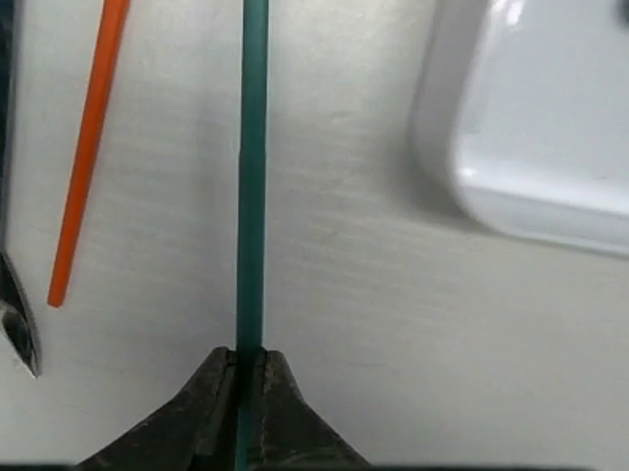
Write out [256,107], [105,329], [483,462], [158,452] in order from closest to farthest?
[158,452]
[256,107]
[105,329]
[483,462]

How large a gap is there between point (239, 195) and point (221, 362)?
2.13 inches

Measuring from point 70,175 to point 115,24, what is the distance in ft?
0.14

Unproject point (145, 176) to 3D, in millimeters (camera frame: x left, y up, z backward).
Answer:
(47, 16, -172)

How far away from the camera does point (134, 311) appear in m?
0.18

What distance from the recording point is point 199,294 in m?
0.18

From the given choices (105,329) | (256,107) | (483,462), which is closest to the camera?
(256,107)

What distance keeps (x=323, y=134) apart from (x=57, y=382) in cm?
11.2

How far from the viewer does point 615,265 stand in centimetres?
18.7

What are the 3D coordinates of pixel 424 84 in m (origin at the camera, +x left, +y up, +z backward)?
(-0.028, 0.039, -0.167)

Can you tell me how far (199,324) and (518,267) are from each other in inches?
3.77

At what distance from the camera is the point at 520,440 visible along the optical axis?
0.20 m

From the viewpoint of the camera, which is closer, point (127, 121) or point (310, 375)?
point (127, 121)

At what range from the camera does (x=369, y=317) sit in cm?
18.8

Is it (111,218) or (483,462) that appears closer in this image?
(111,218)

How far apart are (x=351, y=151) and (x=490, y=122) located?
3.7 centimetres

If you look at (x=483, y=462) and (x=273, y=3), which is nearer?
(x=273, y=3)

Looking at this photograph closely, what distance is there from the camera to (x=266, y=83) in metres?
0.16

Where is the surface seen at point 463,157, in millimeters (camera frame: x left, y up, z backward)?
(-39, 20, -171)

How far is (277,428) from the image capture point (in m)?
0.09

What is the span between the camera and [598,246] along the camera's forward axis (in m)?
0.18

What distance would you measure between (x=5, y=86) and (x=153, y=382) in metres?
0.10

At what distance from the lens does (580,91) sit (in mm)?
170
